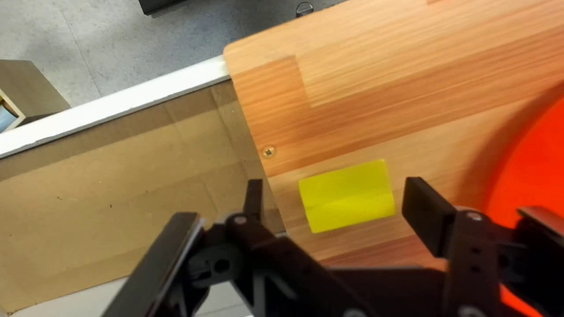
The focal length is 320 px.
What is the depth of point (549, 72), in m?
0.173
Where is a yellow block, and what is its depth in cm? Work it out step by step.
Location: (347, 195)
Opposite edges: (304, 207), (391, 186)
Size in the image = √((391 − 304)² + (207 − 186)²) = 89 px
True size ≈ 5.3 cm
Distance from the camera = focal length × true size ÷ size in the image = 320 × 5.3 ÷ 89 = 19.1 cm
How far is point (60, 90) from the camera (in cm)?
80.4
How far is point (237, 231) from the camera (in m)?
0.112
